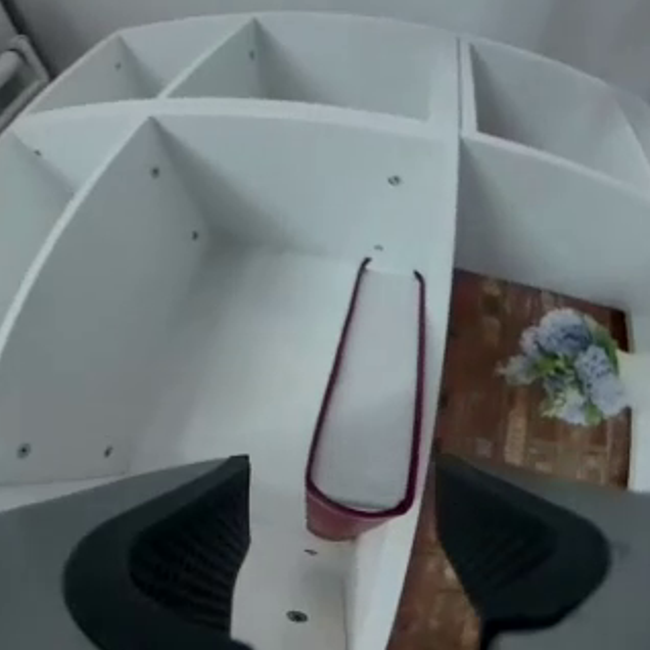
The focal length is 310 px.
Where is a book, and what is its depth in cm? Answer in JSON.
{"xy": [368, 399], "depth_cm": 14.5}
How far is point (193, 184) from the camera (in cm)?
37.1
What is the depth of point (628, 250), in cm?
31.8
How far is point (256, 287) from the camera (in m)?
0.461
